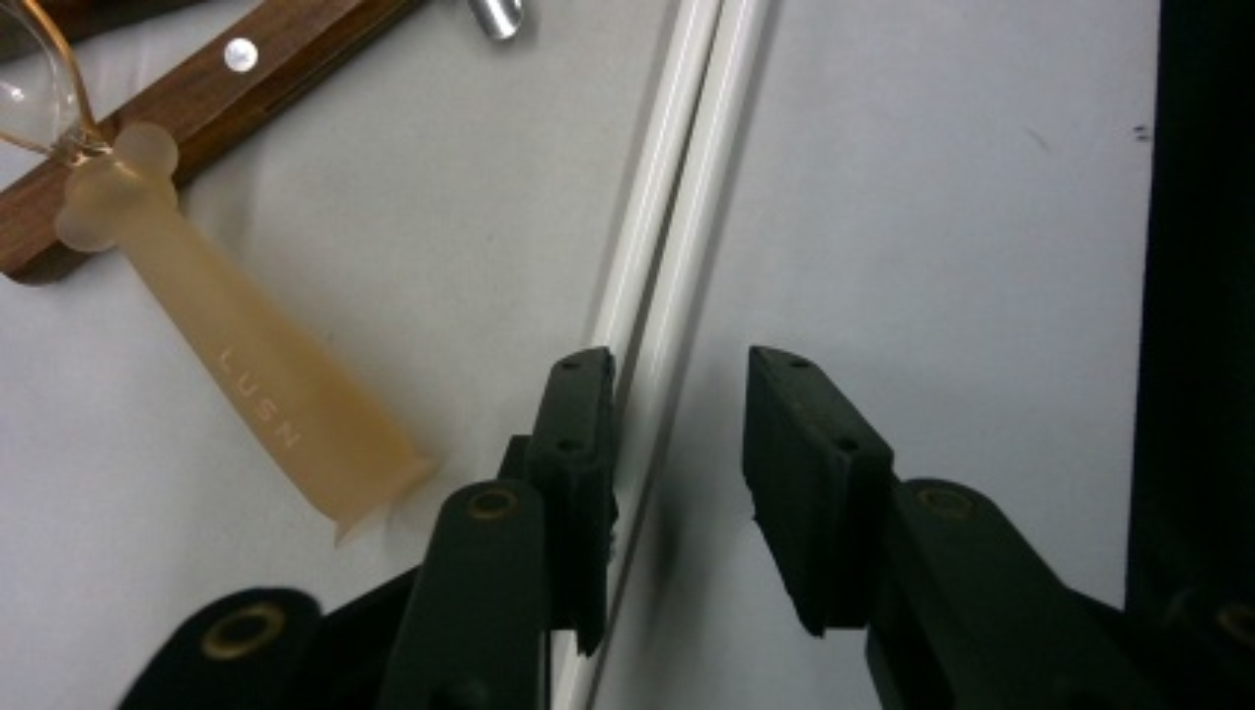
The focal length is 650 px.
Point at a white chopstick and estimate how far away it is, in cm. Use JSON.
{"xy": [661, 377], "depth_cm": 10.7}
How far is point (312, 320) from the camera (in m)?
0.122
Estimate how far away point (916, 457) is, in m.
0.109
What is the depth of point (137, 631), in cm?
12.0
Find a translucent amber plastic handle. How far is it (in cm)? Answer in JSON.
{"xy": [332, 439], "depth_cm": 10.4}
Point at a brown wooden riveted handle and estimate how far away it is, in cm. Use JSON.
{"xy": [211, 105], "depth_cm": 11.6}
